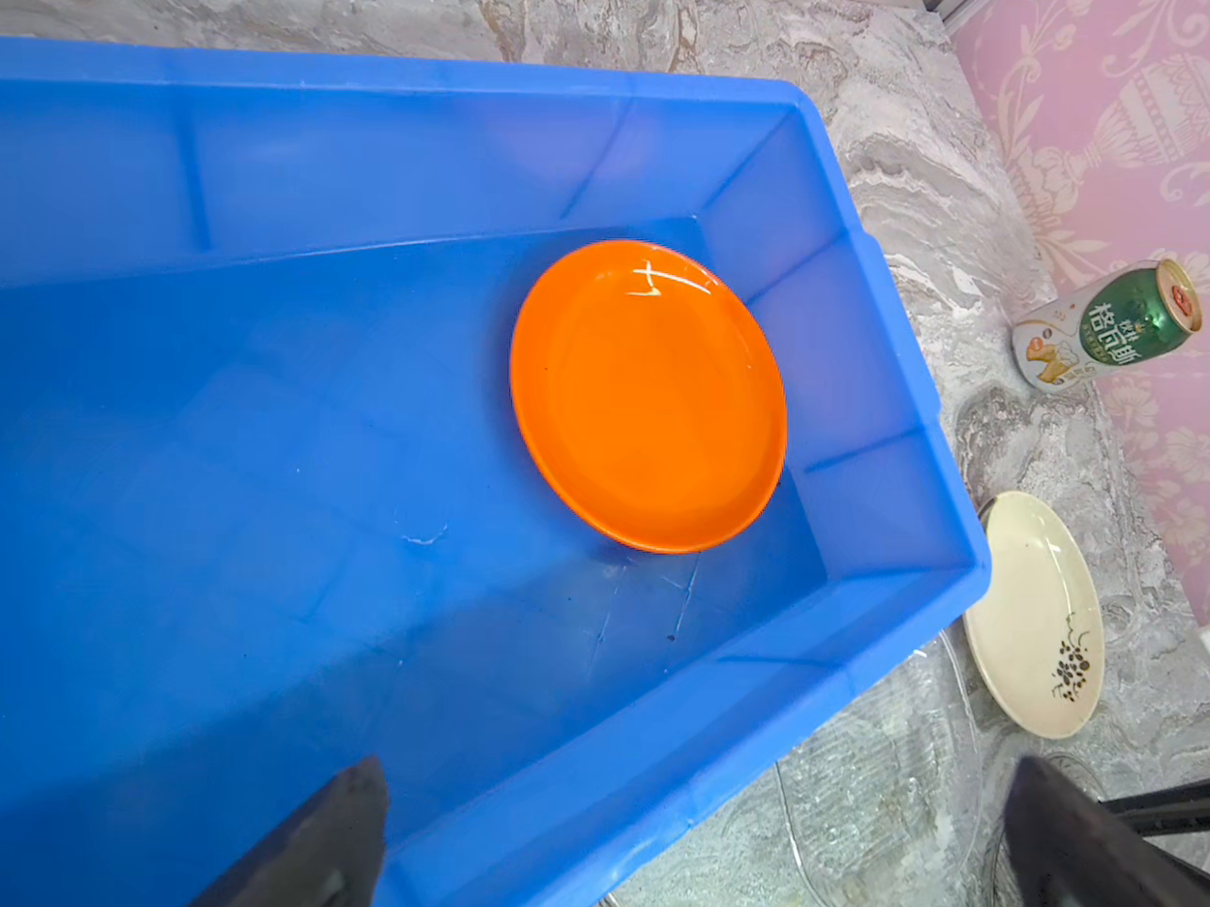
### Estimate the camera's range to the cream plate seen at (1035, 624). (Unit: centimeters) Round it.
46 centimeters.

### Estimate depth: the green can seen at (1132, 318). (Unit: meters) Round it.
Somewhere near 0.46 meters.

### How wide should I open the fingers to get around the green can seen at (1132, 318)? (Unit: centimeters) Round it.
It measures about 6 centimeters.

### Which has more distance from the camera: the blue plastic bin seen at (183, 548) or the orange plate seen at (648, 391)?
The orange plate.

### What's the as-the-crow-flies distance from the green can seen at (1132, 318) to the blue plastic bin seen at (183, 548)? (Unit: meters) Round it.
I get 0.55 meters.

